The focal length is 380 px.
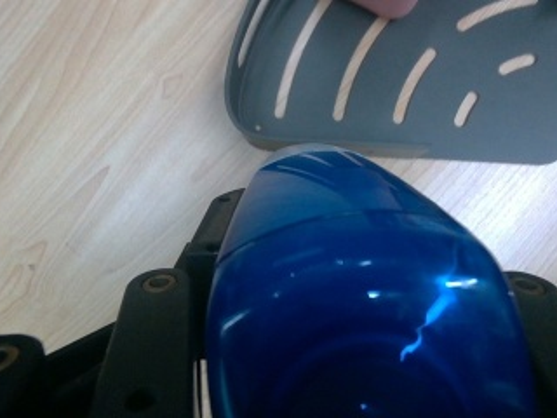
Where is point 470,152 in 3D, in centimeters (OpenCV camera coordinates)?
(12.9, -3.8, 25.1)

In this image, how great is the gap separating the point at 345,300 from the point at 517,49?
0.881 ft

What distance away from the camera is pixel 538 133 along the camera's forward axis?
0.247m

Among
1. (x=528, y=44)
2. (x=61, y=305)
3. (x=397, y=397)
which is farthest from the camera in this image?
(x=61, y=305)

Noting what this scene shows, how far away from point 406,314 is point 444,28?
0.255 metres

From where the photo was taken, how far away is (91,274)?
0.900 feet

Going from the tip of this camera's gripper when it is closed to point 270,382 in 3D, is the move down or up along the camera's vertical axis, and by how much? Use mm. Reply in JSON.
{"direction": "down", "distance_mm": 22}

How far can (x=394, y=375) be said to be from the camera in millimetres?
62

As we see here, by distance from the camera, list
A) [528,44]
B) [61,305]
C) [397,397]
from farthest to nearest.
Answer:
[61,305]
[528,44]
[397,397]

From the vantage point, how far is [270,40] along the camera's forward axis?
263 mm

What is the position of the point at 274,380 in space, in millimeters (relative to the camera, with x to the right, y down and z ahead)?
(-1, 29, 65)

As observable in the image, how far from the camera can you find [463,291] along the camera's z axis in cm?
6.2

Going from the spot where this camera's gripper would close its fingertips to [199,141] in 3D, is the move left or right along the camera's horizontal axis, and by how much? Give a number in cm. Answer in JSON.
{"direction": "left", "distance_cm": 6.8}

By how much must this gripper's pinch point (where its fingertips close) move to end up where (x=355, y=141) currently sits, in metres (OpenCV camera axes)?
(0.041, -0.053, 0.144)

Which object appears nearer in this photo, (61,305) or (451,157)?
(451,157)

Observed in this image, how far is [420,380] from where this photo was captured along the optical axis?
6.2 centimetres

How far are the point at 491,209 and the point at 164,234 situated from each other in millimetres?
226

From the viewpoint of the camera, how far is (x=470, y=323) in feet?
0.201

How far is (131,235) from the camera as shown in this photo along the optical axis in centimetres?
27.2

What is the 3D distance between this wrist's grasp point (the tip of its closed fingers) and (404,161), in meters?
0.166

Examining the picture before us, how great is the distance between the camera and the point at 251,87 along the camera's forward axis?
0.264m

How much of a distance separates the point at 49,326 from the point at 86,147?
133 mm

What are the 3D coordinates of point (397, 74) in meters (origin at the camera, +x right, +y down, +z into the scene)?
(0.082, -0.092, 0.256)

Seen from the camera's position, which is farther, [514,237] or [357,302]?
[514,237]

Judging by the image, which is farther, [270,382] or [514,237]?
[514,237]

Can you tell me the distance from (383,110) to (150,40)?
0.174 meters

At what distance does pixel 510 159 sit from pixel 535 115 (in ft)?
0.109
